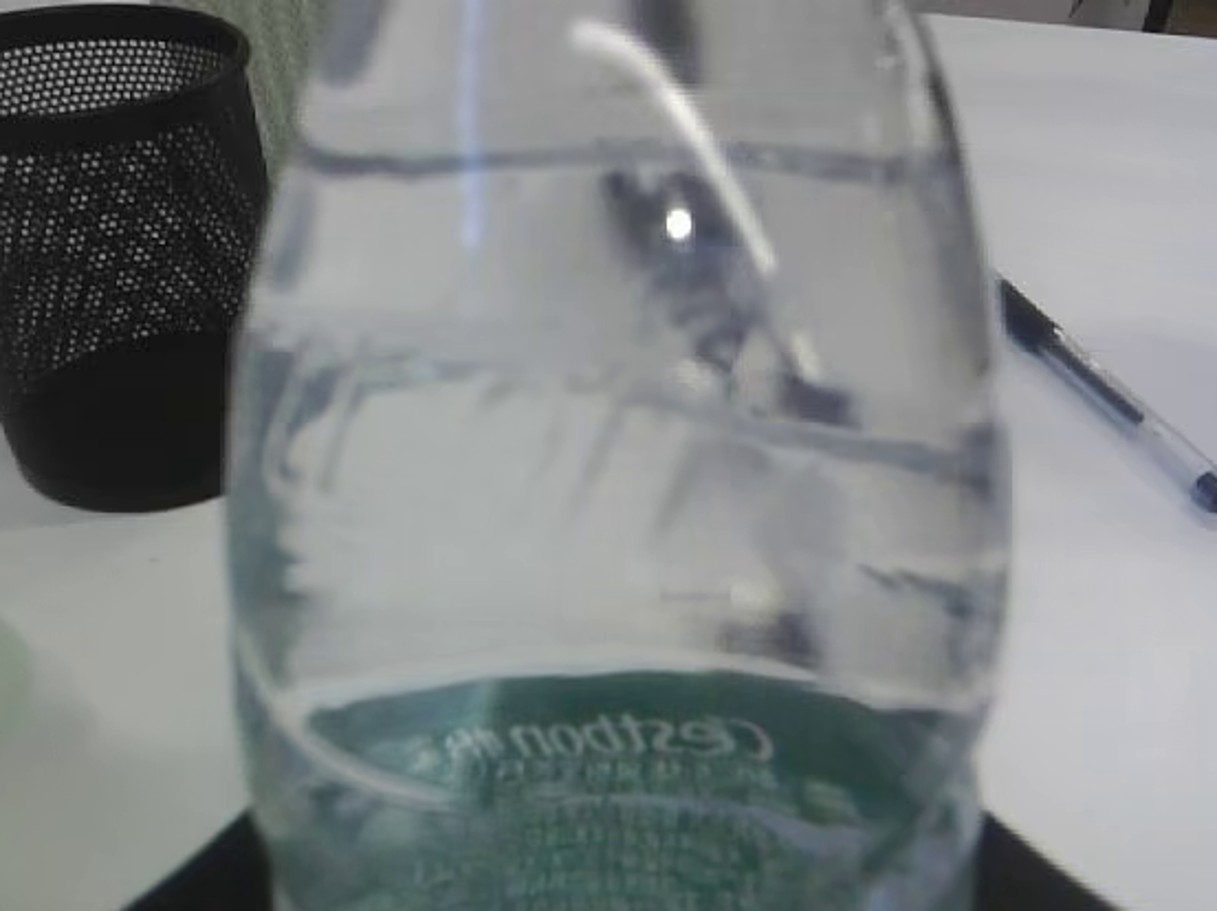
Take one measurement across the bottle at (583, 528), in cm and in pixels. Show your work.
Actual span ≈ 19.1 cm
Opposite edges: (229, 528), (1006, 528)
Span in the image = 1006 - 229 = 777 px
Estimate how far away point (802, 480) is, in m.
0.275
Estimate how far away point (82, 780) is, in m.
0.212
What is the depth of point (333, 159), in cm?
37.9
